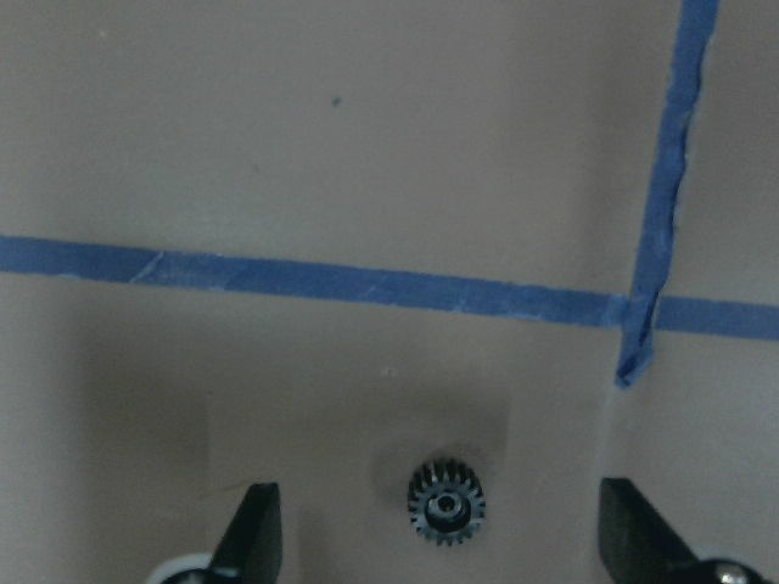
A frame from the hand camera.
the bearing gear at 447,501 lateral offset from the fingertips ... 0.3 cm right
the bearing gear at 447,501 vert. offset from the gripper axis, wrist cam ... 0.2 cm down
